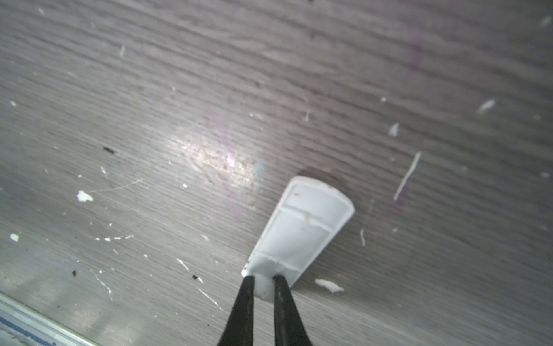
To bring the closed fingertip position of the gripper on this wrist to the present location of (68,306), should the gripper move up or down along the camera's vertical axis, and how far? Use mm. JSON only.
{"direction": "down", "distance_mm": 65}

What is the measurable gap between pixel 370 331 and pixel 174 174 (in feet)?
0.39

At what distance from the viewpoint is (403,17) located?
0.05 meters

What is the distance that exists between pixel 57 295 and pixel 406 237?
27.6 centimetres

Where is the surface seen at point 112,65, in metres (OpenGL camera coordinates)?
(-0.056, 0.038, -0.072)

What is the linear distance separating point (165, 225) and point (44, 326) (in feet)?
0.88

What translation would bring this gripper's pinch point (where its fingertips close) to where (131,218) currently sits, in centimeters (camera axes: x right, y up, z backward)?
(-7.1, 2.9, -1.1)

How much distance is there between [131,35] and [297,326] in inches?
4.18

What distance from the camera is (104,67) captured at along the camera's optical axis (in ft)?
0.24

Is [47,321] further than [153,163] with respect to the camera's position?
Yes

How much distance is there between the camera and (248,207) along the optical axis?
0.08 metres

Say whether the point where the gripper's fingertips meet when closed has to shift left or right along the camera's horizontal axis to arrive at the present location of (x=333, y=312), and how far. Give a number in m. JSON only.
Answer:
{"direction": "right", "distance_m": 0.036}

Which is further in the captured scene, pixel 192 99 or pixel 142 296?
pixel 142 296

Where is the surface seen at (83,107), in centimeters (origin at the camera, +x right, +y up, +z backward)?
(-7.7, 2.7, -8.3)

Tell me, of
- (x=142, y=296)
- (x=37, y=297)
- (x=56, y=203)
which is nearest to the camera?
(x=56, y=203)

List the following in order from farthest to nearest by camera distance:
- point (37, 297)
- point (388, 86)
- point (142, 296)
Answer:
point (37, 297) > point (142, 296) > point (388, 86)

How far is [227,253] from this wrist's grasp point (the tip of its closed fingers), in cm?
2.2

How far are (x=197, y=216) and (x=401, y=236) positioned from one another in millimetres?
86

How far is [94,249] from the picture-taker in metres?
0.13

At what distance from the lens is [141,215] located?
0.10m

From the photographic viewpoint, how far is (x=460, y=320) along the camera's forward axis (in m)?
0.08

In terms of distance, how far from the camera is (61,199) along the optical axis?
4.48 inches

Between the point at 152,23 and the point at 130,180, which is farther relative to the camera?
the point at 130,180

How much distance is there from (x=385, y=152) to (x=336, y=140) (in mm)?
16

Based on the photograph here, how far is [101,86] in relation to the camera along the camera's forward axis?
77mm

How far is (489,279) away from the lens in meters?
0.07

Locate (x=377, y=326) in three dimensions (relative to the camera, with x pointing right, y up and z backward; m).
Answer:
(0.055, -0.069, -0.094)
